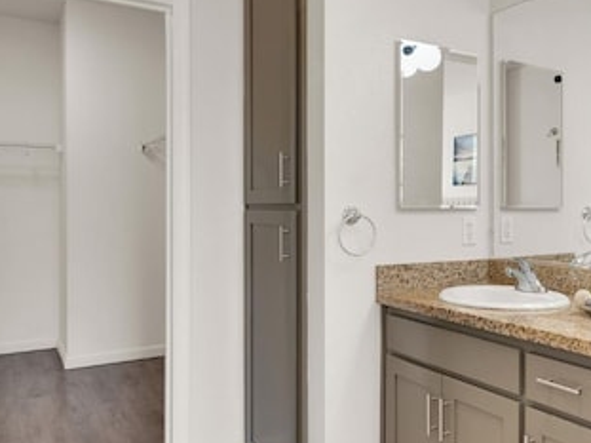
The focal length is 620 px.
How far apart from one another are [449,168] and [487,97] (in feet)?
1.26

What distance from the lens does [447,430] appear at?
2045mm

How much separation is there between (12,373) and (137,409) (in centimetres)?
132

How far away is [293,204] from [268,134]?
0.41m

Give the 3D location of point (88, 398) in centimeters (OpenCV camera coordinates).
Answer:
(-120, 106, 411)

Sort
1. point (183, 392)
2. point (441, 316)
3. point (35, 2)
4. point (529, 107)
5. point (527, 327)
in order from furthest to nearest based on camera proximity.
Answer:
point (35, 2), point (183, 392), point (529, 107), point (441, 316), point (527, 327)

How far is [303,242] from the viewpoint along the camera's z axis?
2.43m

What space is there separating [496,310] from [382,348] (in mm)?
621

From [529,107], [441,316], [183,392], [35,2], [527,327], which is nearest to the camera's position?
[527,327]

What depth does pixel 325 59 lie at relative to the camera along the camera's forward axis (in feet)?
7.44

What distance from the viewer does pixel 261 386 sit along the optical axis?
2.86 metres

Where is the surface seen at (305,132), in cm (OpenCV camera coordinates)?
(4, -34, 242)

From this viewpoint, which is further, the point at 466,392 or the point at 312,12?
the point at 312,12

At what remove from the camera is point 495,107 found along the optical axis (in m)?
2.57

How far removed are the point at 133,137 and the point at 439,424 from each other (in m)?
3.66

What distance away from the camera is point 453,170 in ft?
8.22

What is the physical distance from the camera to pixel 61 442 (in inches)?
135

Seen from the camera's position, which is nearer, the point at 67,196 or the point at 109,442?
the point at 109,442

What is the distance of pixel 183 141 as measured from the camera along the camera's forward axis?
2.87 metres

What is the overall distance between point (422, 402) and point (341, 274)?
1.77 ft

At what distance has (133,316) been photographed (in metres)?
5.05

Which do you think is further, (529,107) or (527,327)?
(529,107)

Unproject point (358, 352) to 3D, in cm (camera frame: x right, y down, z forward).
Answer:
(24, 50, 238)
